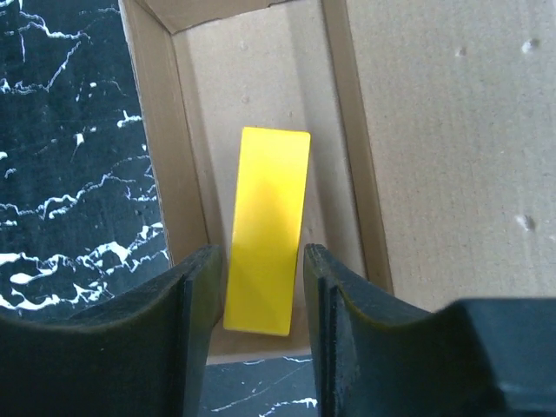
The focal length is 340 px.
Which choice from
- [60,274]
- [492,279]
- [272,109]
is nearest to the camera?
[492,279]

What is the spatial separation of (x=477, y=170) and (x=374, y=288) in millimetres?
61

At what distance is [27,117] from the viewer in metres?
0.214

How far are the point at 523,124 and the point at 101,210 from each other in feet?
0.710

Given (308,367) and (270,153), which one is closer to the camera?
(270,153)

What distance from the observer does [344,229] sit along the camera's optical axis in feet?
0.633

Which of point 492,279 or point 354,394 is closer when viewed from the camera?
point 354,394

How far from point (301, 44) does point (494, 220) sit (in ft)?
0.449

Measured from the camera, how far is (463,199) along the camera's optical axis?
11.9 centimetres

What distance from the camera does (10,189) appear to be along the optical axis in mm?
219

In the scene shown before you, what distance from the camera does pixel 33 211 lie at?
0.217 meters

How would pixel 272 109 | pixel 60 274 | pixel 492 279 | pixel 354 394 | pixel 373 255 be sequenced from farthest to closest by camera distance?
pixel 60 274 > pixel 272 109 > pixel 373 255 > pixel 492 279 > pixel 354 394

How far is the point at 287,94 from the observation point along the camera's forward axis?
192 millimetres

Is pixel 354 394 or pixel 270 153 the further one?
pixel 270 153

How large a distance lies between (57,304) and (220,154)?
0.477 ft

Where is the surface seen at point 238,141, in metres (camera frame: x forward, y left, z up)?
(0.196, 0.023, 0.040)

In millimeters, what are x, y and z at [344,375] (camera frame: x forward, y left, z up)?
(72, -14, -35)

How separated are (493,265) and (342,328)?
7.3 centimetres

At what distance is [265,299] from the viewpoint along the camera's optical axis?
0.144 metres

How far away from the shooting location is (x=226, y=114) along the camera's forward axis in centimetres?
19.6

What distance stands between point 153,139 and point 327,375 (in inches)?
5.02

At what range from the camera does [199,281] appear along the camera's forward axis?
10.7cm

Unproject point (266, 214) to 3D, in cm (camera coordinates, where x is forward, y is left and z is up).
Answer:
(14.4, 0.5, -0.1)
